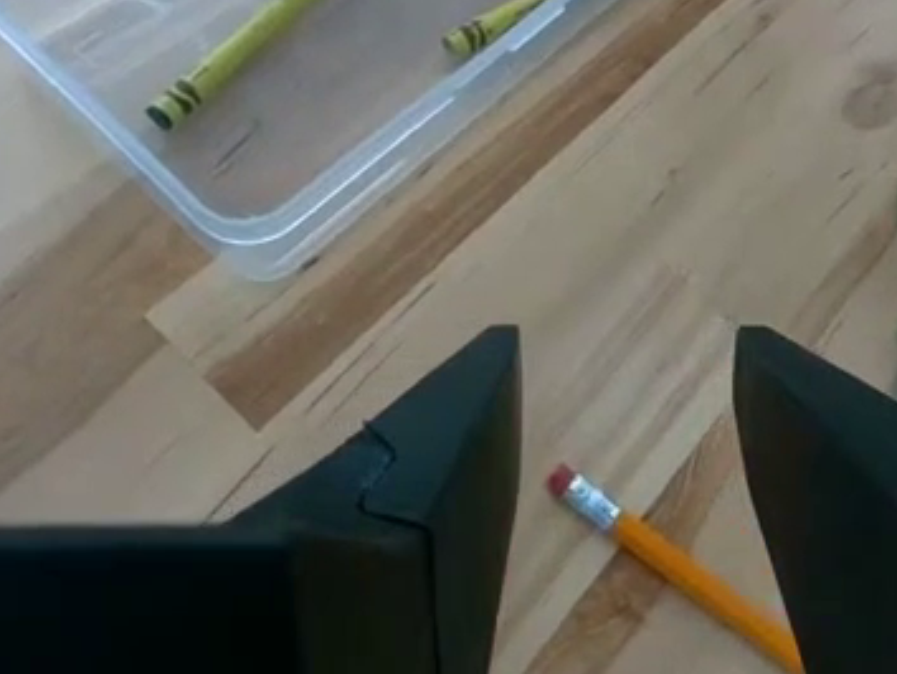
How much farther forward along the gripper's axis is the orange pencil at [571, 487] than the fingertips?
Roughly 8.0 cm.
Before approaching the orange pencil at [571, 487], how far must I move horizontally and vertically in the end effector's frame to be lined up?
Left by 0.8 cm, then down by 8.0 cm.
